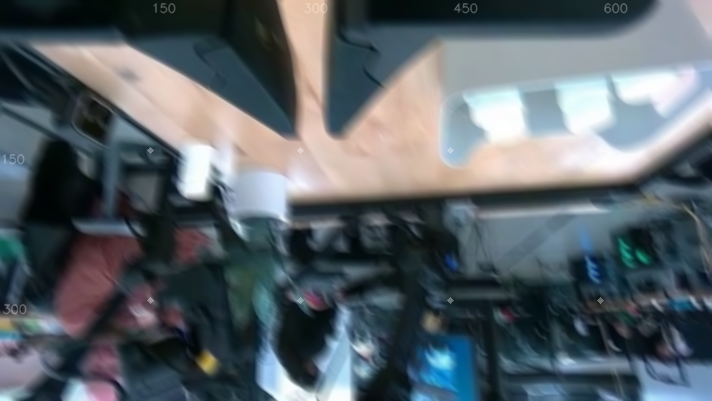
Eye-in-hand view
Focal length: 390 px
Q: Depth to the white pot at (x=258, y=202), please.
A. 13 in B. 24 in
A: B. 24 in
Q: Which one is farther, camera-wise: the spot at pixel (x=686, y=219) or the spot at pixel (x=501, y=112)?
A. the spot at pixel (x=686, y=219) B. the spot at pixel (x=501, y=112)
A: A. the spot at pixel (x=686, y=219)
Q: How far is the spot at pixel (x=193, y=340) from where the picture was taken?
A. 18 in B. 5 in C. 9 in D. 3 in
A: A. 18 in
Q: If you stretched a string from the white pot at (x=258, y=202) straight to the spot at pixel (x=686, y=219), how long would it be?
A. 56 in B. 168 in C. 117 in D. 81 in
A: B. 168 in
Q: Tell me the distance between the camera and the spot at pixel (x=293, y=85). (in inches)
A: 4 in.
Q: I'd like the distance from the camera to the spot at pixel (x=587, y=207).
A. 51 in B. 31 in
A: B. 31 in
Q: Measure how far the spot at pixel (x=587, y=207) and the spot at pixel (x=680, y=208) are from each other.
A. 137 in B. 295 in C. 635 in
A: A. 137 in
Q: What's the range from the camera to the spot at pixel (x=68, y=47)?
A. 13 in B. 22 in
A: A. 13 in
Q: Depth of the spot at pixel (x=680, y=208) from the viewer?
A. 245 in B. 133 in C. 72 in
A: B. 133 in
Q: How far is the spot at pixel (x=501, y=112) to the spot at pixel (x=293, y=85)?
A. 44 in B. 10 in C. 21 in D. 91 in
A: B. 10 in
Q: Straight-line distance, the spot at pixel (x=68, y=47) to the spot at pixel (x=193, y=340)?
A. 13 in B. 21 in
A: A. 13 in
